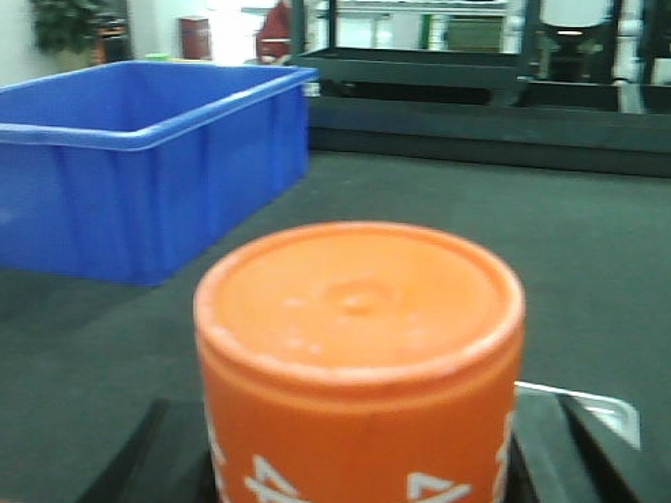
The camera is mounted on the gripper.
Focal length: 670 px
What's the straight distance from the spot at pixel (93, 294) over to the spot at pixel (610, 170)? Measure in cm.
79.8 cm
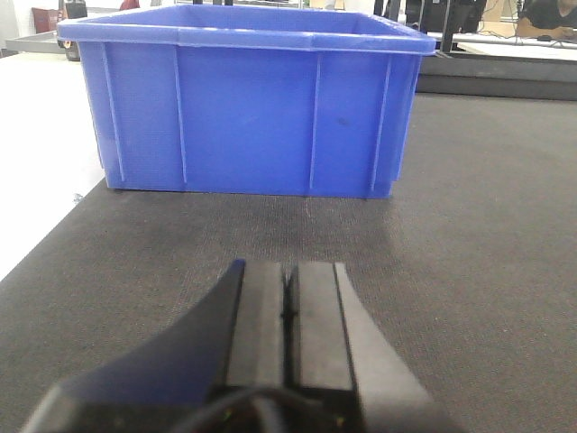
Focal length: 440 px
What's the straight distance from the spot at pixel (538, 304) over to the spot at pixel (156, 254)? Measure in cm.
30.1 cm
